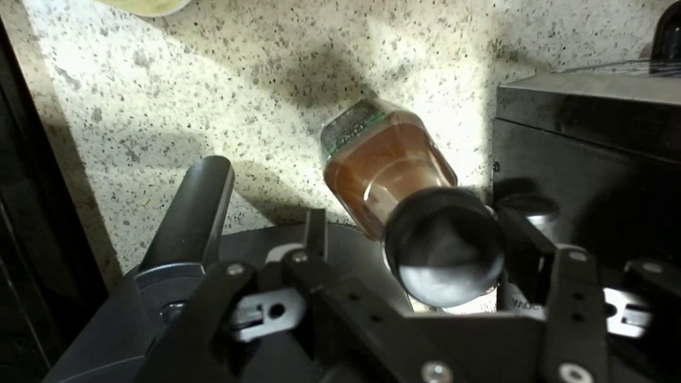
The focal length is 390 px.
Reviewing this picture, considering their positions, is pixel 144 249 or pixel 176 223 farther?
pixel 144 249

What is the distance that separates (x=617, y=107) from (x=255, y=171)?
25.3cm

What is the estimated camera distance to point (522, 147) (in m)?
0.277

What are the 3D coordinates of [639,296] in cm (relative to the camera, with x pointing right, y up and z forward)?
(7.9, -2.8, 10.4)

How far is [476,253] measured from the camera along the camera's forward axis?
15.2 cm

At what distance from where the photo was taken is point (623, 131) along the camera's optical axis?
0.185 m

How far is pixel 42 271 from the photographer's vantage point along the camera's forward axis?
12.18 inches

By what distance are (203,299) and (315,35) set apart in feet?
0.835

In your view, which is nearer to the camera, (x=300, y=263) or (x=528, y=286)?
(x=300, y=263)

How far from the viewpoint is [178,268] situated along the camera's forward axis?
185 mm

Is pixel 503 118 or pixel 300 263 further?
pixel 503 118

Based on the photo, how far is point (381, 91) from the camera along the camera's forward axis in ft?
1.059

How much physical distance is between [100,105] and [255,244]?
163 millimetres

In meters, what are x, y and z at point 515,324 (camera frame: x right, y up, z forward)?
(0.042, -0.032, 0.095)

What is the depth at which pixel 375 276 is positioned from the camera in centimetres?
26.4

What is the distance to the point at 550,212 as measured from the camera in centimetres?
26.3

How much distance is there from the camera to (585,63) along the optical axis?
0.333m

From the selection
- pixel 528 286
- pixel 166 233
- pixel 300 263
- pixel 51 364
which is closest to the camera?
pixel 300 263

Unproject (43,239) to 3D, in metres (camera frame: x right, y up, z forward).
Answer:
(-0.238, -0.037, 0.311)

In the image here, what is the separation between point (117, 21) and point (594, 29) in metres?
0.378

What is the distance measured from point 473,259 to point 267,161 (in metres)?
0.219

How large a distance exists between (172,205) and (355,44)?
184 millimetres

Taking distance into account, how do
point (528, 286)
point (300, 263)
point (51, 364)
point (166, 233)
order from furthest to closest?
1. point (51, 364)
2. point (166, 233)
3. point (528, 286)
4. point (300, 263)
